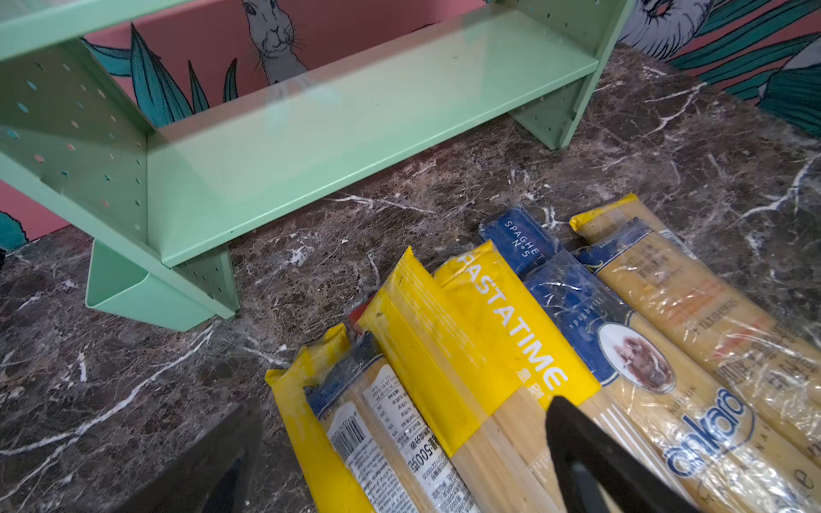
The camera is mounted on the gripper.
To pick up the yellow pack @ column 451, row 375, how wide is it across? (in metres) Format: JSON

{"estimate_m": 0.074}

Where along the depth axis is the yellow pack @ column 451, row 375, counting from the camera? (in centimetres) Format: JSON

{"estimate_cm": 22.4}

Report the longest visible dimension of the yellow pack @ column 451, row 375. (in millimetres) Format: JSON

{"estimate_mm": 135}

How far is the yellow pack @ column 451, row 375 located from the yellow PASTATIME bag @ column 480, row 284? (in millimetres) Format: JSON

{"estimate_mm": 81}

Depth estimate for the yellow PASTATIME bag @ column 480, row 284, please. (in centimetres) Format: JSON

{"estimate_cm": 26.5}

